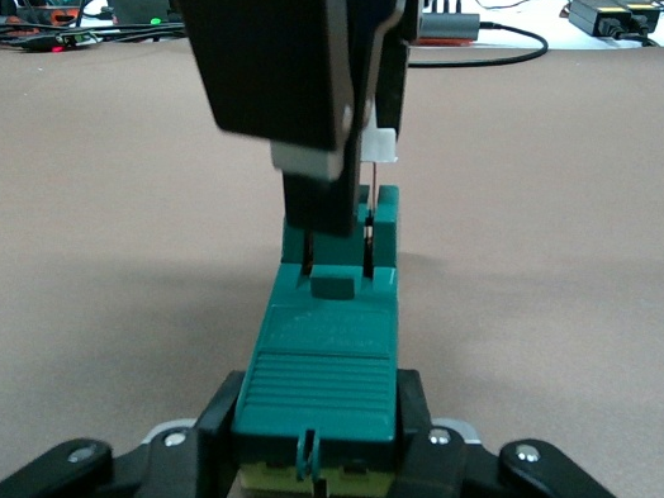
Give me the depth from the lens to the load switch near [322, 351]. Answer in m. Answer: 0.15 m
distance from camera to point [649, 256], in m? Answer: 0.23 m
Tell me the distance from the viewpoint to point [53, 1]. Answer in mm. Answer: 794 mm
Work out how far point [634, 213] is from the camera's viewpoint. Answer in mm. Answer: 256 mm
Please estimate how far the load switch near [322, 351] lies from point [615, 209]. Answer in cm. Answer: 20 cm
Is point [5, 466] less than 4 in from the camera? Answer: no
